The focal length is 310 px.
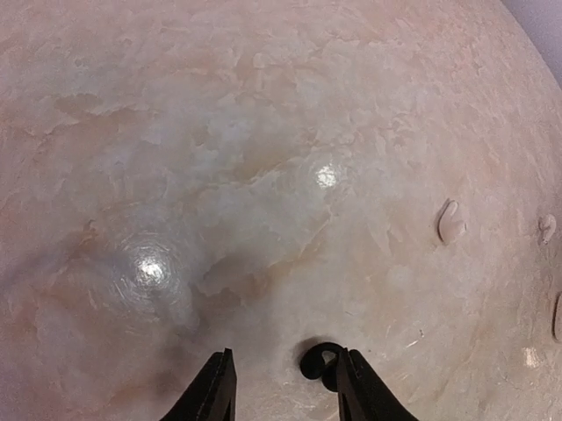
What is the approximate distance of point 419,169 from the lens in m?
0.189

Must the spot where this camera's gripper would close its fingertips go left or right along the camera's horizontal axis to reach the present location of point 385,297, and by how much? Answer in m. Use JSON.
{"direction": "right", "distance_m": 0.055}

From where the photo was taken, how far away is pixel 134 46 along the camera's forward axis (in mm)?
152

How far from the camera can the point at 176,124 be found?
5.87 inches

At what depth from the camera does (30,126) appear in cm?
12.4

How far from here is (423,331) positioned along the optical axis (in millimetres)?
162

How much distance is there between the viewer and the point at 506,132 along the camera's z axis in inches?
9.52

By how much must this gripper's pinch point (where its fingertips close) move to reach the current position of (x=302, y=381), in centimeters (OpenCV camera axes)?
(0.9, 3.3, 4.2)

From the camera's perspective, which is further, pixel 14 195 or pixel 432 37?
pixel 432 37

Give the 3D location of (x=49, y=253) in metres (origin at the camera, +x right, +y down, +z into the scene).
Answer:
(-0.109, 0.020, 0.116)

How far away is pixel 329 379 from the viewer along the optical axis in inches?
5.28

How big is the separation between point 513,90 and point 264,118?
316mm

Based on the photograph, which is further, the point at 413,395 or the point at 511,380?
the point at 511,380

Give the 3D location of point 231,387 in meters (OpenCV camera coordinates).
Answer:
(-0.017, 0.061, 0.094)

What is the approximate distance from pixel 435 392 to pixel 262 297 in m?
0.130

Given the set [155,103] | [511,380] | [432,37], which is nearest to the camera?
[155,103]

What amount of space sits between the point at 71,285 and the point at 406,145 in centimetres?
20.8

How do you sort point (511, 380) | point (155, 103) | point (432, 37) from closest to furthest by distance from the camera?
point (155, 103) < point (511, 380) < point (432, 37)

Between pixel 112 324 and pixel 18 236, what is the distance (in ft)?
0.213

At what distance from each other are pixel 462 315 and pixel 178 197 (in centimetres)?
18.7

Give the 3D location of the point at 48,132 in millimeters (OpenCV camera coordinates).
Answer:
(-122, -41, 127)

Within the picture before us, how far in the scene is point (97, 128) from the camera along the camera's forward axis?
136 millimetres

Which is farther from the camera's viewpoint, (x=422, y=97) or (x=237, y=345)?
(x=422, y=97)

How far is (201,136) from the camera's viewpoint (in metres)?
0.151

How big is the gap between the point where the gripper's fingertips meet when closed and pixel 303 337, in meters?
0.050

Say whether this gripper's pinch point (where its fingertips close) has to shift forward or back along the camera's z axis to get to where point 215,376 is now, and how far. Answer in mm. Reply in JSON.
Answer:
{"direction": "back", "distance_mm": 18}

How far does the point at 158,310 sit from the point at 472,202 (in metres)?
0.215
